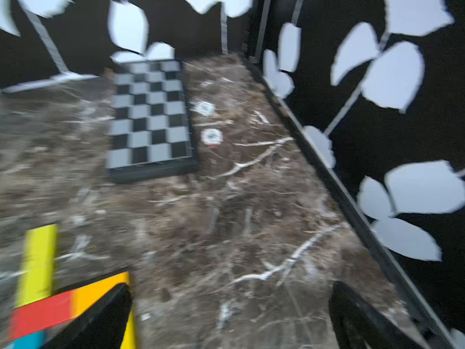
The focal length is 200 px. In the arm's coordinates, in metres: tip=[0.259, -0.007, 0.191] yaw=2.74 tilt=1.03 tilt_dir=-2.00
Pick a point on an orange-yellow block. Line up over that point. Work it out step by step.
Orange-yellow block: pixel (95, 291)
Where the gripper would land: (221, 302)
Gap right in the image ≈ -0.153 m
Gap up in the image ≈ 0.008 m
Image right, in the arm's axes = (cos(yaw), sin(yaw)) = (cos(2.74), sin(2.74)) = (-0.920, 0.391)
Image up, in the arm's axes = (-sin(yaw), cos(yaw)) = (-0.391, -0.920)
Move = gap right * image right + gap up * image up = -0.153 * (-0.920, 0.391) + 0.008 * (-0.391, -0.920) = (0.138, -0.067) m
Goal = tip + move = (0.259, -0.007) + (0.138, -0.067) = (0.397, -0.074) m
Length of the move = sqrt(0.138^2 + (-0.067)^2) = 0.153 m
Lined up already (within 0.02 m)? 0.153 >= 0.02, so no
